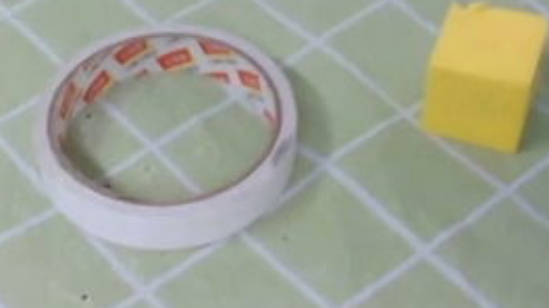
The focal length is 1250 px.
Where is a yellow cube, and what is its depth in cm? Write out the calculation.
Position in the image: (489, 46)
Edges: (466, 140), (497, 9)
Size in pixels = √((497 - 466)² + (140 - 9)²) = 135 px
Real size ≈ 5.0 cm
Depth = focal length · real size / size in pixels = 1250 · 5.0 / 135 = 46.3 cm
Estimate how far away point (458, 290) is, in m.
0.421
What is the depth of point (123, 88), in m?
0.494
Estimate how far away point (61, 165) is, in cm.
44.3
